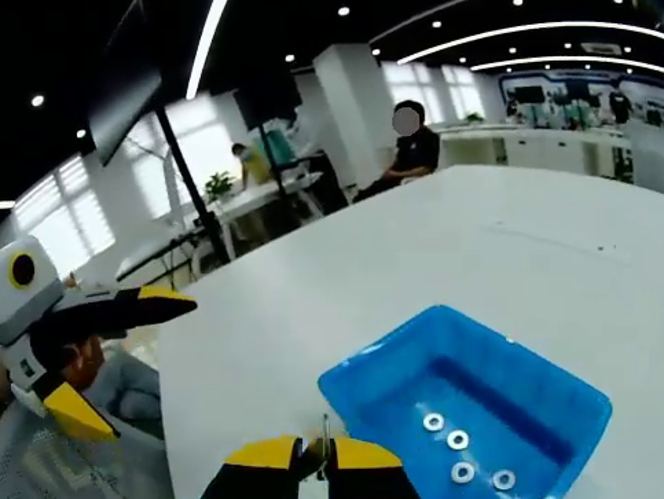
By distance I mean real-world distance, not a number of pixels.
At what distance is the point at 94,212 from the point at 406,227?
4220 mm

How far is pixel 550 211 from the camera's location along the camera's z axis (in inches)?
18.22

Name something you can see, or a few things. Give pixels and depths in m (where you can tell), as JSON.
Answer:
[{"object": "table", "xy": [638, 301]}, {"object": "blue container", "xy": [363, 399], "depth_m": 0.203}]

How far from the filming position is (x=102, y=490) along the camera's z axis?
110 mm

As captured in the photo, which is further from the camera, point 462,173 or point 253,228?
point 253,228

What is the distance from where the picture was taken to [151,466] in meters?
0.174

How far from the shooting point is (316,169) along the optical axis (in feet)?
8.005

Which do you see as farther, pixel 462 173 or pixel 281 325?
pixel 462 173

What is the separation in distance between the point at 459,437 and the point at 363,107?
3.888m

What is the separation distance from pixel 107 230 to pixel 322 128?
3.491 metres

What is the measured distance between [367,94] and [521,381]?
3.990m

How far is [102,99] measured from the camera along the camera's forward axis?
0.658m

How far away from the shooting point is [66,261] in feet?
9.408

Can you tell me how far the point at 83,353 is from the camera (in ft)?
0.549

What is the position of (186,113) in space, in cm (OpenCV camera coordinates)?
(-199.3, -203.1, 346.0)

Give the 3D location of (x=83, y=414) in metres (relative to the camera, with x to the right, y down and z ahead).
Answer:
(-0.115, 0.071, 0.080)

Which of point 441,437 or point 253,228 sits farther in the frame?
point 253,228

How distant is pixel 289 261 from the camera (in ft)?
1.898
